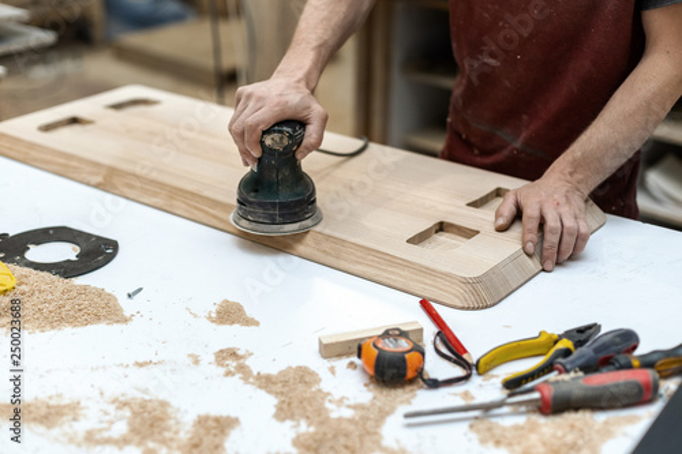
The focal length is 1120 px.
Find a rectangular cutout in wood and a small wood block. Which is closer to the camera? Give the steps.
Rectangular cutout in wood: pixel (443, 236), depth ≈ 132.3 cm
Small wood block: pixel (356, 337), depth ≈ 111.6 cm
Depths: 111.6 < 132.3
Closer: small wood block
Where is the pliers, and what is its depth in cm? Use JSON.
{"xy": [535, 349], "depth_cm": 110.4}
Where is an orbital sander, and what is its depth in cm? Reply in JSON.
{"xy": [277, 187], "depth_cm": 130.1}
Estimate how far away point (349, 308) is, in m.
1.197
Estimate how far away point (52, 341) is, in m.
1.126
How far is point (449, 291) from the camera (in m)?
1.199
